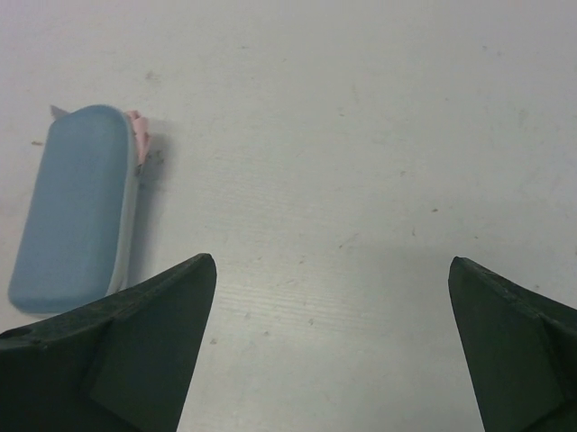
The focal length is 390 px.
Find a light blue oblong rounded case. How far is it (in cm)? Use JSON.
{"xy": [72, 261], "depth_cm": 29.5}
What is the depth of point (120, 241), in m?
0.311
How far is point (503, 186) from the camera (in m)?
0.360
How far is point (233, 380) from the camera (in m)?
0.308
